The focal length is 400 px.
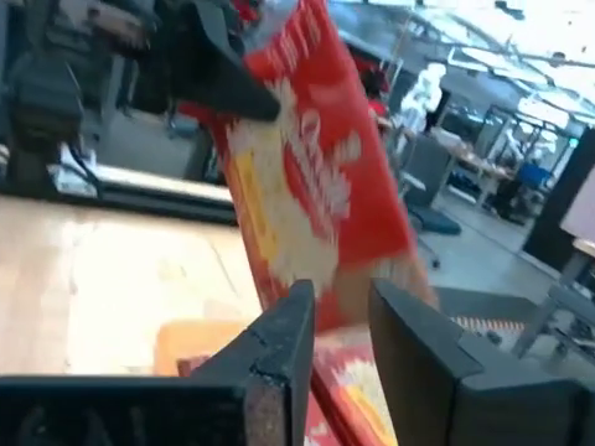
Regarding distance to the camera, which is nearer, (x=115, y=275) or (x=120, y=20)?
(x=120, y=20)

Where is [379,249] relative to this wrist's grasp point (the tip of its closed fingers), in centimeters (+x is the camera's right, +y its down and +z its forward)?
(2.7, -0.7, 7.6)

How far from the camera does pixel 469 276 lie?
139.07 inches

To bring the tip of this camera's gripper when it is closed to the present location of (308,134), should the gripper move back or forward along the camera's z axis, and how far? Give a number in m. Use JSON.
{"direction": "forward", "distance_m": 0.093}

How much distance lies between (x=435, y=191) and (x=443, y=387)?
3.661 meters

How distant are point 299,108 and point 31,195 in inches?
18.94

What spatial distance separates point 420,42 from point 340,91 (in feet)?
18.811

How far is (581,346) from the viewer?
2.459 meters

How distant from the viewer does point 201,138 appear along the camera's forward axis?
2.969 m

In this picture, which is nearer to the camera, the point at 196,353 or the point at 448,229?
the point at 196,353

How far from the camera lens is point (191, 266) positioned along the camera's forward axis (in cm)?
52.4

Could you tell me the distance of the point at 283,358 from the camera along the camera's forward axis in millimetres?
63

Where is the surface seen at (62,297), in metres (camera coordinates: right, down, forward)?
(-0.230, 0.073, 0.390)

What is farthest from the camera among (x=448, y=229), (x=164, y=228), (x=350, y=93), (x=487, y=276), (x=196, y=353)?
(x=487, y=276)

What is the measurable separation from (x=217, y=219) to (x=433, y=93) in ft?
10.565

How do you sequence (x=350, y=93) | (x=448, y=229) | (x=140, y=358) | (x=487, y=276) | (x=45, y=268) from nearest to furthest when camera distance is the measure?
(x=350, y=93) → (x=140, y=358) → (x=45, y=268) → (x=448, y=229) → (x=487, y=276)

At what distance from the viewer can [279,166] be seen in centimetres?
20.8

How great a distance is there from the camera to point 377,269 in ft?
0.604

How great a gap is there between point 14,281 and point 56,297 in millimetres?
44

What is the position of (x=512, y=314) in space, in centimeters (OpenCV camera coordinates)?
(168.6, 71.4, 309.6)

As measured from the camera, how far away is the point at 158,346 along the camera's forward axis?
302 mm

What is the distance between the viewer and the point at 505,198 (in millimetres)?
5241

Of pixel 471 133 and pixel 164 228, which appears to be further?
pixel 471 133

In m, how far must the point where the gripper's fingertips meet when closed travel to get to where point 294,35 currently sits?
0.150

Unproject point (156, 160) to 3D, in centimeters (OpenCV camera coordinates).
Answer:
(-113.6, -50.6, 323.8)

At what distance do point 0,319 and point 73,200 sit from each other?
0.247 metres

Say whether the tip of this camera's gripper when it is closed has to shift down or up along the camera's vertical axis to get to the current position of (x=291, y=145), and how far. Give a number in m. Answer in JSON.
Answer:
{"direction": "up", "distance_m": 0.059}
